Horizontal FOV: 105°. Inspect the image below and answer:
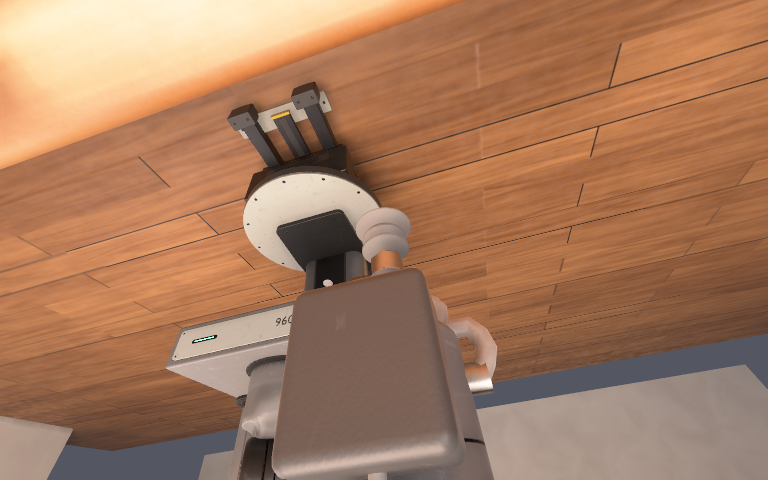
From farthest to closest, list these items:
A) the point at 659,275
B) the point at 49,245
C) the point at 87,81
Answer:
the point at 659,275
the point at 49,245
the point at 87,81

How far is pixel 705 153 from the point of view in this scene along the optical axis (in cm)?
117.2

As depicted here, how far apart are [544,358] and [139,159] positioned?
10.361 ft

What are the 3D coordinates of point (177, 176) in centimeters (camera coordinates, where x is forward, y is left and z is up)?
(104.0, 71.8, 22.1)

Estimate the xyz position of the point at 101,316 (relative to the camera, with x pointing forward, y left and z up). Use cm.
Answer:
(161.6, 152.6, -41.3)

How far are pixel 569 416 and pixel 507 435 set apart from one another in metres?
0.776

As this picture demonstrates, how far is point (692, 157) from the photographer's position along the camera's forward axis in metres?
1.181

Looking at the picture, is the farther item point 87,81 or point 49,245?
point 49,245

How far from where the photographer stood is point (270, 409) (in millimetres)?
494

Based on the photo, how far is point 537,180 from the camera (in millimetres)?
1196

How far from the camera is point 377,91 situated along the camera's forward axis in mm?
892

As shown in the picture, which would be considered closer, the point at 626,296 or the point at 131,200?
the point at 131,200

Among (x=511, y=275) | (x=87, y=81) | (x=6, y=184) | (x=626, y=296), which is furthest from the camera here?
(x=626, y=296)

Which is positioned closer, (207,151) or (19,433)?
(207,151)

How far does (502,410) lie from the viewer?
12.582 ft

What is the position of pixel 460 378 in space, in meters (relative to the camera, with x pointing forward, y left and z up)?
(0.079, -0.020, -0.037)

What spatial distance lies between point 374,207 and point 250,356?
51.7 centimetres

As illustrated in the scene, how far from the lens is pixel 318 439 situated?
0.049 metres

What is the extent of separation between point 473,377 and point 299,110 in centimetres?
96.5

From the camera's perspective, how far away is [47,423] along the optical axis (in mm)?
2813

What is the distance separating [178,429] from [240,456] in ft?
12.464

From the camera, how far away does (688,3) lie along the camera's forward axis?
2.620 ft

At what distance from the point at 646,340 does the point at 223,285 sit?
3.367 m
